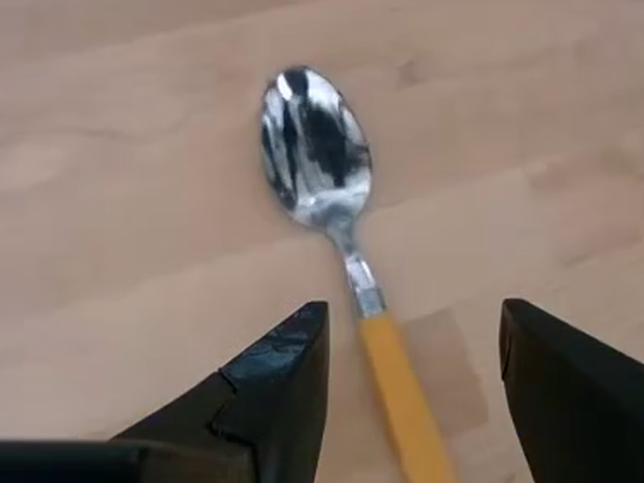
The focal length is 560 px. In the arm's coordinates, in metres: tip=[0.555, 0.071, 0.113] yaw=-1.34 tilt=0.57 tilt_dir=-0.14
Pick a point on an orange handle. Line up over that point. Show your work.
Orange handle: at (422, 477)
Where the gripper would land: (320, 331)
Offset right in the picture ≈ 0.039 m
Offset up in the picture ≈ -0.054 m
Picture right, in the arm's axes = (cos(yaw), sin(yaw)) = (cos(-1.34), sin(-1.34)) = (0.229, -0.973)
Picture up, in the arm's axes = (-sin(yaw), cos(yaw)) = (0.973, 0.229)
Move = offset right * picture right + offset up * picture up = 0.039 * (0.229, -0.973) + (-0.054) * (0.973, 0.229) = (-0.044, -0.050) m
New position = tip + move = (0.555, 0.071) + (-0.044, -0.050) = (0.511, 0.021) m
Distance to move = sqrt((-0.044)^2 + (-0.050)^2) = 0.067 m
Lined up before moving (within 0.02 m)? 0.067 >= 0.02, so no
